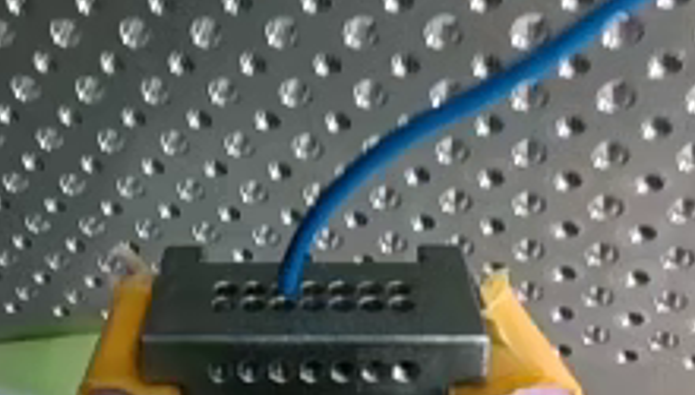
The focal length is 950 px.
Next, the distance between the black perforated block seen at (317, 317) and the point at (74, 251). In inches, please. I'd say 9.1 inches.
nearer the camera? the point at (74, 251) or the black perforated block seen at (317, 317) I'd say the black perforated block seen at (317, 317).
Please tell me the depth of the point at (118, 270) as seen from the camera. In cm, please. Looks like 33.6 centimetres.
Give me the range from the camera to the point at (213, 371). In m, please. Estimated at 0.117 metres.
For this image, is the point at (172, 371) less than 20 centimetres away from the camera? Yep.
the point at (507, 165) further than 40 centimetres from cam Nope.
